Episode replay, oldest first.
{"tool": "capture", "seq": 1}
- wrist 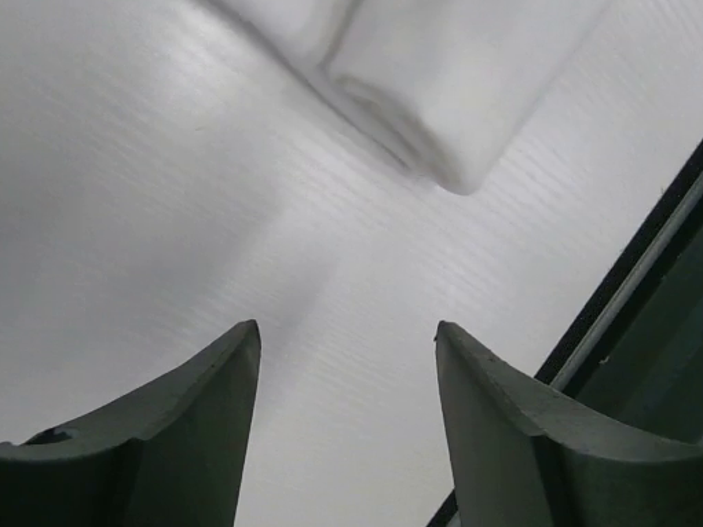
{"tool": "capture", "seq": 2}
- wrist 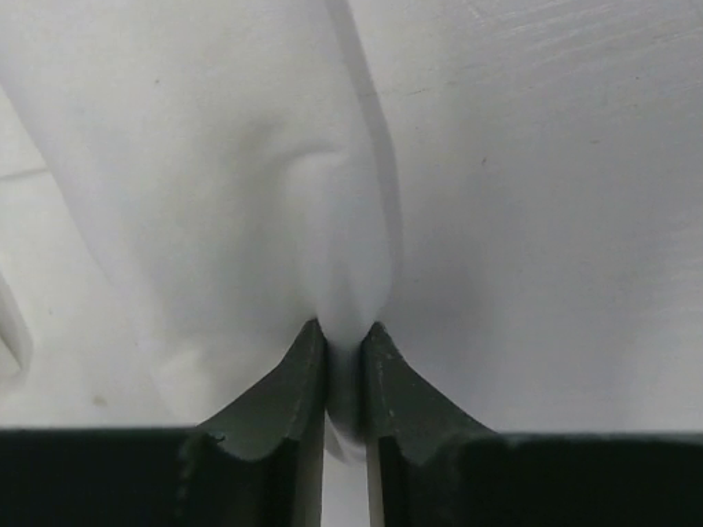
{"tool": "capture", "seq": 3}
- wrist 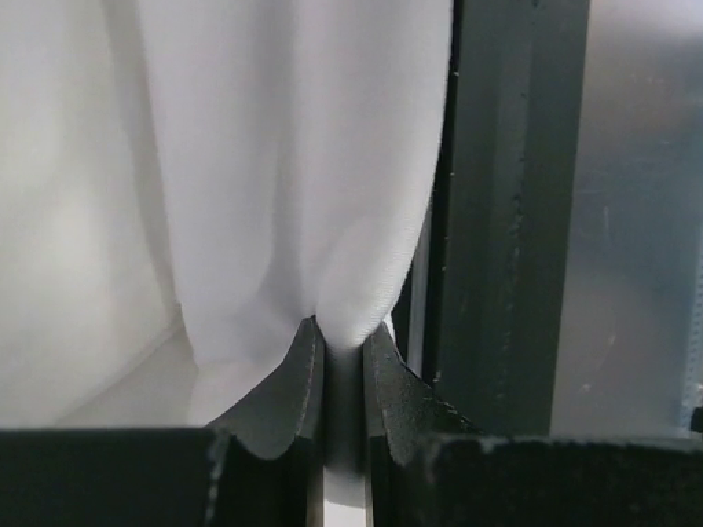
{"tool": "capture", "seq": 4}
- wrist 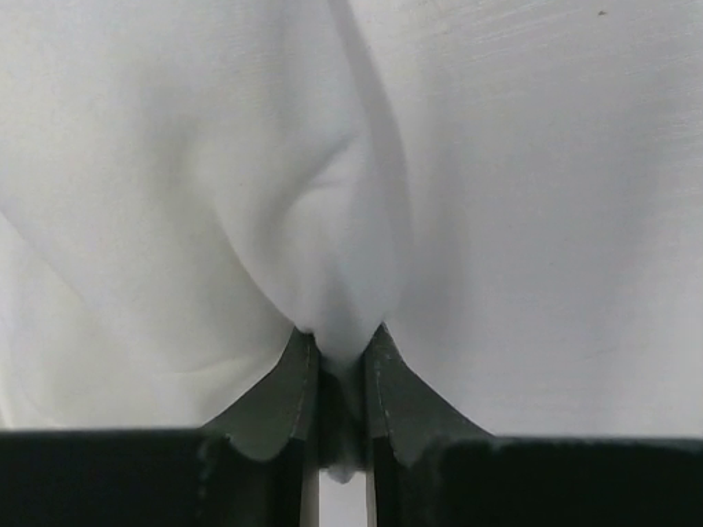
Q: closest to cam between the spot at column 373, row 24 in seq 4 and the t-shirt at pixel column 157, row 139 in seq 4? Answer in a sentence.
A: The spot at column 373, row 24 in seq 4 is the nearer one.
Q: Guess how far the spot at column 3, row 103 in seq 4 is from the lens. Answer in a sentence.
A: The depth is 149 millimeters.
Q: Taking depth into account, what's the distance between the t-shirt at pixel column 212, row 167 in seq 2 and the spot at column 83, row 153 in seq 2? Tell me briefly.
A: Roughly 36 millimeters in a straight line.
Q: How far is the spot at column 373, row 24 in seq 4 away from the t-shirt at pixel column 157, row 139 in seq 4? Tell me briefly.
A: Close to 68 millimeters.
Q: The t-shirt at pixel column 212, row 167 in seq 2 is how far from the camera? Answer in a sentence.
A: The t-shirt at pixel column 212, row 167 in seq 2 sits about 135 millimeters away.
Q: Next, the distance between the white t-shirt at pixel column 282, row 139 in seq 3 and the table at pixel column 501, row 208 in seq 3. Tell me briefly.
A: Roughly 185 millimeters in a straight line.
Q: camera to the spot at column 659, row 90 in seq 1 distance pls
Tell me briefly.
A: Around 258 millimeters.
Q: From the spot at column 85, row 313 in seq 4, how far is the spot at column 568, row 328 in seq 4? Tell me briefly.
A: Close to 146 millimeters.
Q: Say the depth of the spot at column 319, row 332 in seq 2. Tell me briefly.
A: Depth: 136 millimeters.
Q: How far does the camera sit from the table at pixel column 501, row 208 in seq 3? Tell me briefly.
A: Around 303 millimeters.
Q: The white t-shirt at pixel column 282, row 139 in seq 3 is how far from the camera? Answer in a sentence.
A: It's roughly 150 millimeters from the lens.
